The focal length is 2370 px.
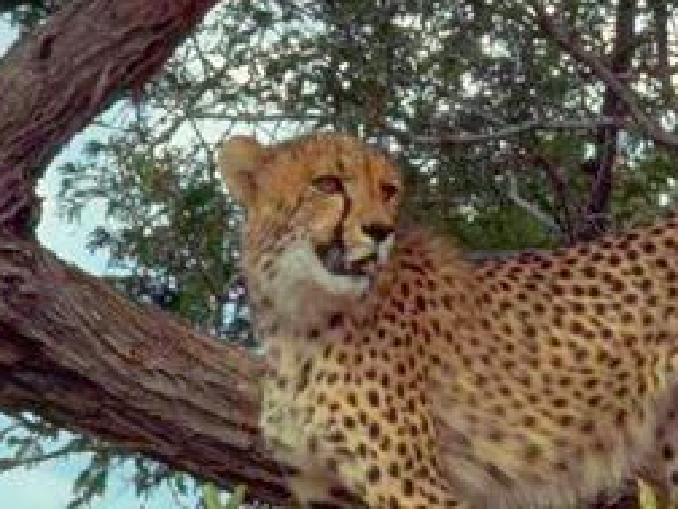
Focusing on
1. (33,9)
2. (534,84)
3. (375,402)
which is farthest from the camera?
(33,9)

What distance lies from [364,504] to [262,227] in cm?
74

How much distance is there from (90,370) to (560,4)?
9.37ft

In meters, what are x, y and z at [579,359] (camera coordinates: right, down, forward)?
(0.62, 0.27, 6.08)

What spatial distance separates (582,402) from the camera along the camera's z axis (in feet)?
19.9

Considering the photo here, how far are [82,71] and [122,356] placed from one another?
3.21ft

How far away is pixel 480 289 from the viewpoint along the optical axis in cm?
620

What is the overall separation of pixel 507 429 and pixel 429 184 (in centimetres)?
314

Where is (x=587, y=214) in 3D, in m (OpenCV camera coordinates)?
(0.90, -0.15, 8.60)

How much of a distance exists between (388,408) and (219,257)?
329cm

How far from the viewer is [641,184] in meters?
9.53

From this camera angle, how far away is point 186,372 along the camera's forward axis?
6585 millimetres

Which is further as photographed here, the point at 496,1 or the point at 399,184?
the point at 496,1

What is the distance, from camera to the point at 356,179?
5773 mm

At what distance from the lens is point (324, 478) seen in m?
5.96

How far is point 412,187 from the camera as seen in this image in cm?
889

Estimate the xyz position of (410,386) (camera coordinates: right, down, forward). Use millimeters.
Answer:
(177, 328, 5894)

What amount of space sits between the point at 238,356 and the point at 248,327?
2.36m

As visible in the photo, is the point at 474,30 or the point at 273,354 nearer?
the point at 273,354

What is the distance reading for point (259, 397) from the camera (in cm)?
654

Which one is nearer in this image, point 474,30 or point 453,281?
point 453,281

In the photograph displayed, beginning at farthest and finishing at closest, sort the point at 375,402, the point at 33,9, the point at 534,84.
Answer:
the point at 33,9 → the point at 534,84 → the point at 375,402

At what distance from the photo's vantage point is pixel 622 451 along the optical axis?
6.15m
